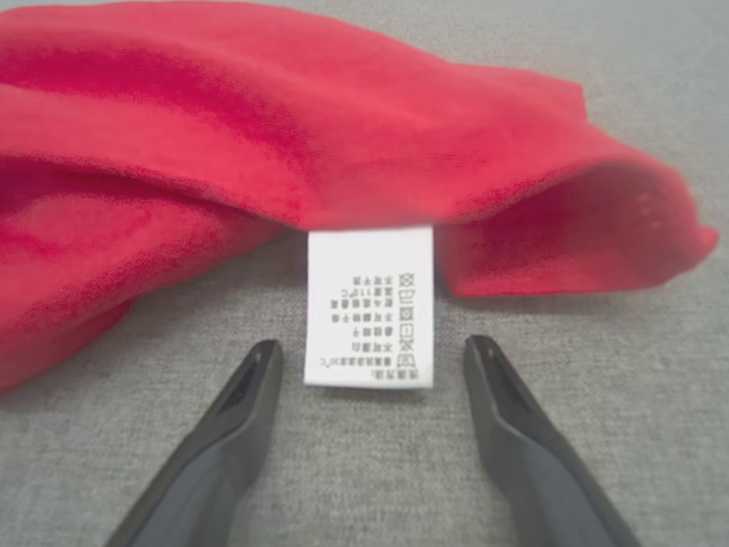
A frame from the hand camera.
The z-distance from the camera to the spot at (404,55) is 0.109 metres.
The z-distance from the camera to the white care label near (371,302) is 0.090 metres.
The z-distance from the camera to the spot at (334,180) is 0.092 metres.
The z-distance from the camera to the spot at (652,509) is 0.072 metres.
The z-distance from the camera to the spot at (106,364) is 0.104 metres.
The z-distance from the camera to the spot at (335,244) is 0.092 metres.
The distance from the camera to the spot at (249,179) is 0.092 metres.
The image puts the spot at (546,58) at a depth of 0.178 metres.
